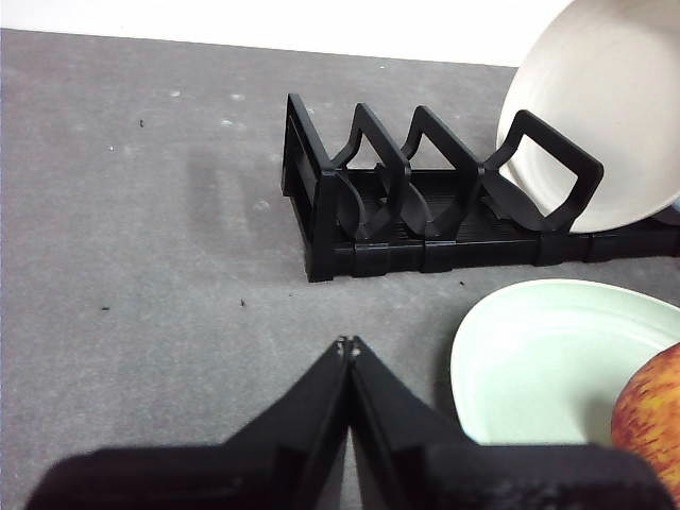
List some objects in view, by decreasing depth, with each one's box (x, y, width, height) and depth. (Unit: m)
- white plate: [497, 0, 183, 233]; 0.382 m
- black dish rack: [282, 95, 398, 187]; 0.329 m
- white plate: [450, 279, 230, 166]; 0.275 m
- red yellow apple: [611, 343, 69, 165]; 0.203 m

